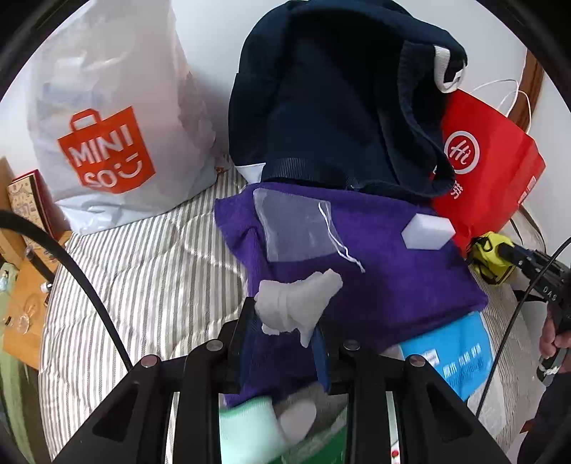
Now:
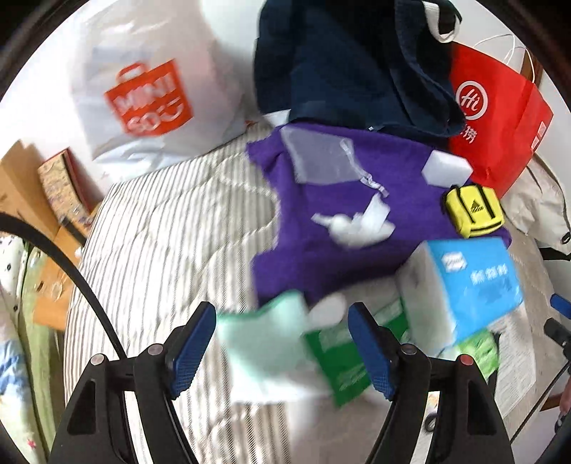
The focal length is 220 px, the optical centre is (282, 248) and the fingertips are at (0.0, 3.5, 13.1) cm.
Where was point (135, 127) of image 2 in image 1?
[92, 182]
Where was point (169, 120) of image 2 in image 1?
[127, 177]
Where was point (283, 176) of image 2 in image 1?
[253, 252]
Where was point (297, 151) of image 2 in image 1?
[270, 222]
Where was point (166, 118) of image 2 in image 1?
[124, 175]
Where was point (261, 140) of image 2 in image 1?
[231, 197]
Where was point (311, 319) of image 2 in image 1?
[280, 430]
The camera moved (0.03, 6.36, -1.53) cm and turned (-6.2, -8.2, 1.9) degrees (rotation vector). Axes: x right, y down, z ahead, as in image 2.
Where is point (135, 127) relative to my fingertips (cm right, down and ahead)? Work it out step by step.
Match in image 1: (92, 182)
Lens distortion: too large to triangulate
Depth ≈ 18.8 cm
Right of the camera ≈ -17.3 cm
Down from the camera ≈ -14.2 cm
Offset = (right, down, depth) − fingertips = (-17.3, -14.2, 18.8) − (0.0, 3.5, 13.1) = (-17.3, -17.7, 5.7) cm
Between the fingers? no
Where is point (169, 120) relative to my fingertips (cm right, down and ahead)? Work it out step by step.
Match in image 1: (127, 177)
Lens distortion: too large to triangulate
Depth ≈ 19.8 cm
Right of the camera ≈ -13.1 cm
Down from the camera ≈ -14.8 cm
Offset = (right, down, depth) − fingertips = (-13.1, -14.8, 19.8) − (0.0, 3.5, 13.1) = (-13.1, -18.3, 6.7) cm
Between the fingers? no
